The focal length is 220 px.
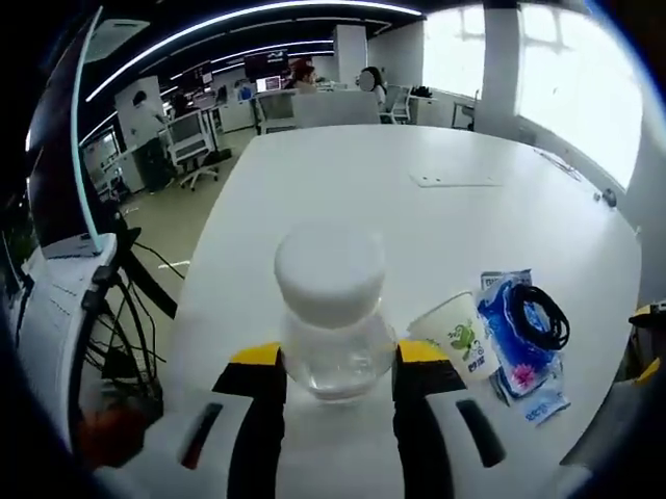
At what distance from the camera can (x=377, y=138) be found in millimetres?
709

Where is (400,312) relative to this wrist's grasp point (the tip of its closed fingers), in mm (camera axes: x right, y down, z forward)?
(71, 23, 111)

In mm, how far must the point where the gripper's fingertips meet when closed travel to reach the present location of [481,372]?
129

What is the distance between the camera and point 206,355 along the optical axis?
0.639ft

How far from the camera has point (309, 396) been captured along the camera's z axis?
17.1cm

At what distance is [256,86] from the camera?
234.5cm

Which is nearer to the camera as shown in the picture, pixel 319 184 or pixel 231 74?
pixel 319 184

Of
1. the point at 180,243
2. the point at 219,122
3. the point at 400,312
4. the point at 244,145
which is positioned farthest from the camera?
the point at 219,122

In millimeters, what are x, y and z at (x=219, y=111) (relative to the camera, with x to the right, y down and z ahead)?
(-2770, -3134, 3778)

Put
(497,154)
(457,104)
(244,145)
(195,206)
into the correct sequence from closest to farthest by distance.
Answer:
(497,154) < (195,206) < (457,104) < (244,145)

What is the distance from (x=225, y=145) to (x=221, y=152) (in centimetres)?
87.4

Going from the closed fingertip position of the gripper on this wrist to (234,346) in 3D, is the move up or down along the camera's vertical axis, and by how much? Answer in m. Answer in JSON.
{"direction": "down", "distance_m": 0.059}

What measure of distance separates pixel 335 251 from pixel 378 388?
0.18 metres

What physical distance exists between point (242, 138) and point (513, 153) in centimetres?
440.1

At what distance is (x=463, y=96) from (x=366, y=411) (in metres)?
3.98

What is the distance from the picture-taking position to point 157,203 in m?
2.19

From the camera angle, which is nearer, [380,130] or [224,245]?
[224,245]

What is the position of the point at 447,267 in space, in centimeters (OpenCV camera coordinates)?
(15.1, 2.8, 27.9)

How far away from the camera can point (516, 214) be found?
0.37 meters

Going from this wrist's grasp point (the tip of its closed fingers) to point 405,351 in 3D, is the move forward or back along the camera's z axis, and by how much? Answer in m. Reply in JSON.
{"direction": "back", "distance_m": 0.039}

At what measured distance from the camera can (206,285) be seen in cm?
26.7

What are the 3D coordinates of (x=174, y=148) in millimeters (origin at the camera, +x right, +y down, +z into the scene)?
(-1883, -1138, 1784)

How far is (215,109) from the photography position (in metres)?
3.69

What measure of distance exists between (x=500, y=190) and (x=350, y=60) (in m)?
5.36

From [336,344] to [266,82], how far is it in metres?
3.45

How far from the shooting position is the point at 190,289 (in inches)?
10.26
